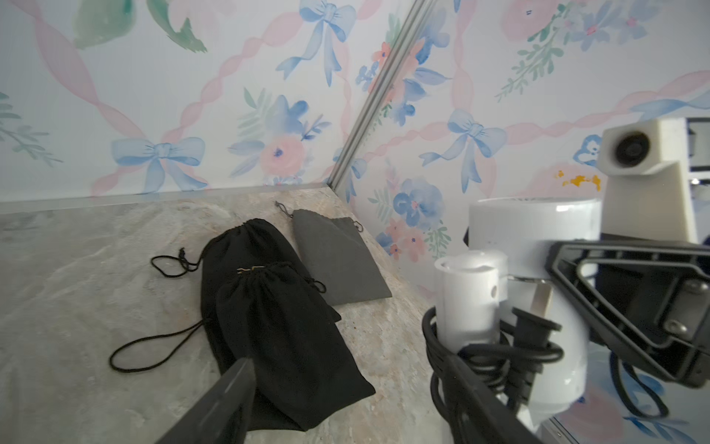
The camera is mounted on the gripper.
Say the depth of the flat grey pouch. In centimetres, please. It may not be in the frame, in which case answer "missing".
56.4 centimeters

